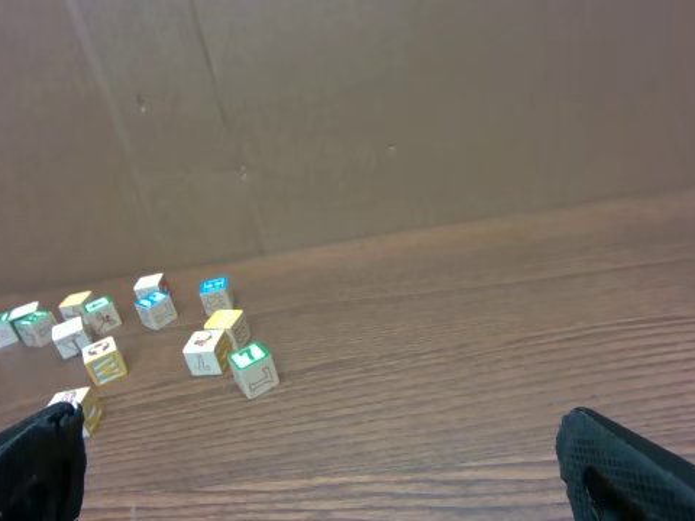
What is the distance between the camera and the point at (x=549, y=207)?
610 millimetres
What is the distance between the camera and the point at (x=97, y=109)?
575 millimetres
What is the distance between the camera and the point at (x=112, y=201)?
632 millimetres
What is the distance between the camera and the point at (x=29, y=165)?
615 millimetres
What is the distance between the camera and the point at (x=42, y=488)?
74 millimetres
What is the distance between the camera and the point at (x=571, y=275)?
462 millimetres
